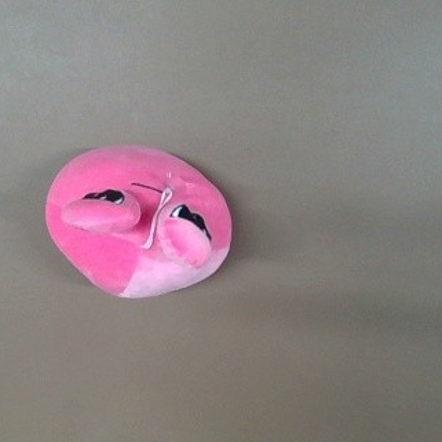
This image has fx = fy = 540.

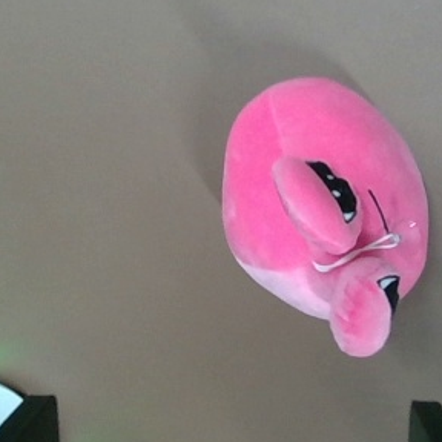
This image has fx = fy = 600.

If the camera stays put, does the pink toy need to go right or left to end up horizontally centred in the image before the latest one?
right
